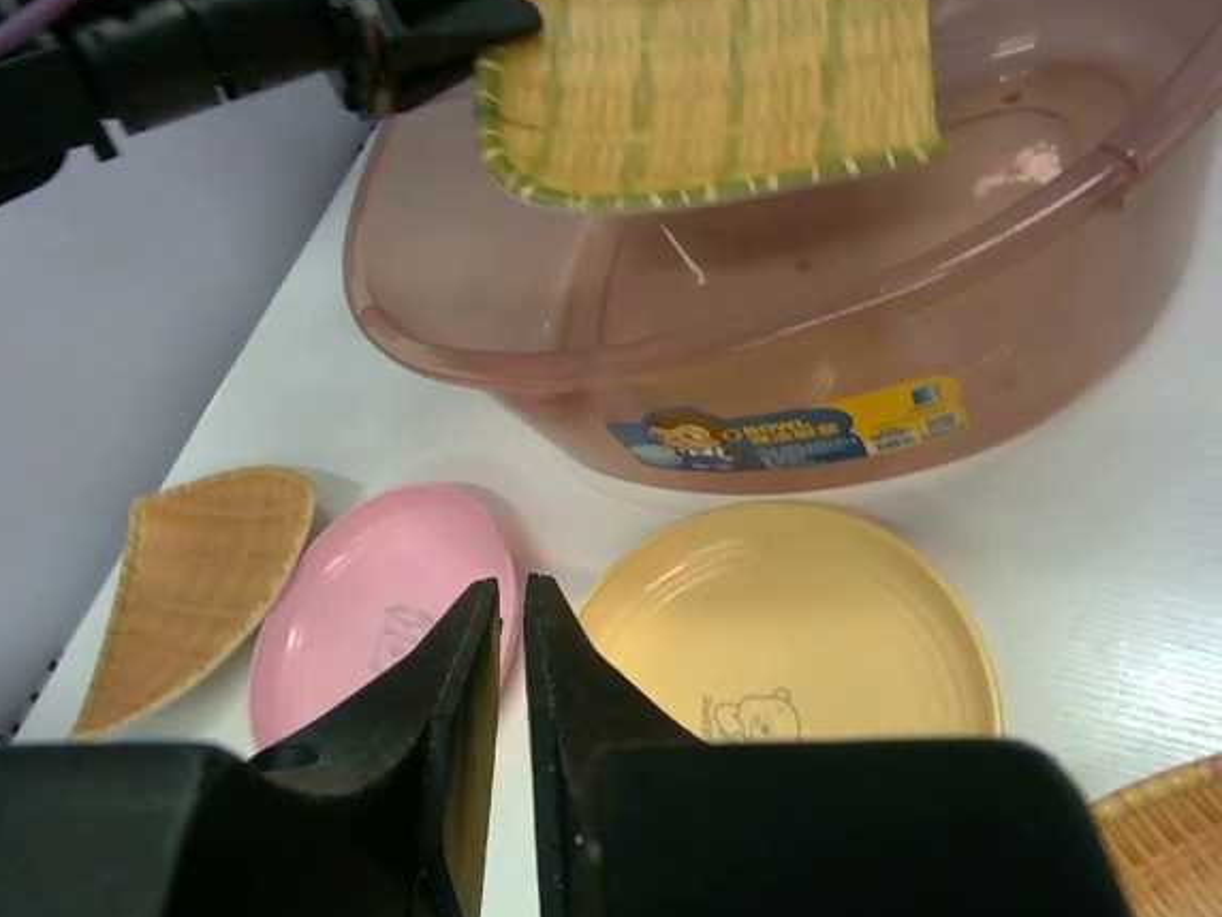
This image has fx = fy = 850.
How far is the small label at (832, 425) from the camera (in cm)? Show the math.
Physical span ≈ 13.8 cm
Opposite edges: (631, 450), (964, 410)
Apparent span = sqrt((964 - 631)^2 + (450 - 410)^2) = 335 px
Depth = focal length * physical span / apparent span = 850 * 13.8 / 335 = 35.0 cm
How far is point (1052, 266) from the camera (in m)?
0.281
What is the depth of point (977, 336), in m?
0.289
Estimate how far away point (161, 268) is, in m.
0.793
